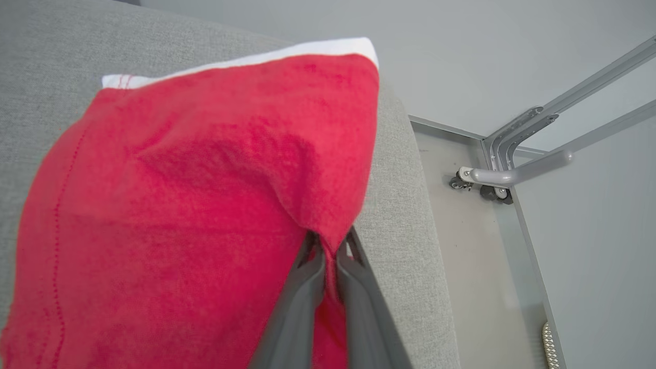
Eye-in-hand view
(1) Which has more distance from the camera: the surface at <167, 64> or the surface at <380, 43>?
Solution: surface at <380, 43>
(2) For the surface at <270, 17> and the surface at <73, 81>, whose distance to the camera is larger?
Solution: surface at <270, 17>
(3) I want to know how far the surface at <446, 341> is from the camera. Give it in millimetres.
Solution: 206
(4) The surface at <546, 137> — depth, in millimetres?
Solution: 835
